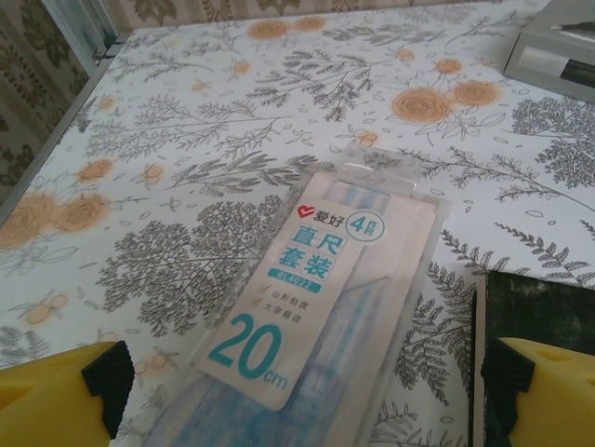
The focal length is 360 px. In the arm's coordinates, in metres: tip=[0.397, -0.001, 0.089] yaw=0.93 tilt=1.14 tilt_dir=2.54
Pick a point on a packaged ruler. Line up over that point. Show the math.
Packaged ruler: pixel (316, 289)
Where the gripper would land: (323, 416)
Gap right in the image ≈ 0.000 m
Gap up in the image ≈ 0.057 m
Image right, in the arm's axes = (cos(yaw), sin(yaw)) = (cos(0.93), sin(0.93)) = (0.598, 0.802)
Image up, in the arm's axes = (-sin(yaw), cos(yaw)) = (-0.802, 0.598)
Move = gap right × image right + gap up × image up = 0.000 × (0.598, 0.802) + 0.057 × (-0.802, 0.598) = (-0.046, 0.034) m
New position = tip + move = (0.397, -0.001) + (-0.046, 0.034) = (0.351, 0.033) m
Distance to move = √((-0.046)² + 0.034²) = 0.057 m
Lined up before the move (within 0.02 m)? 0.057 ≥ 0.02, so no
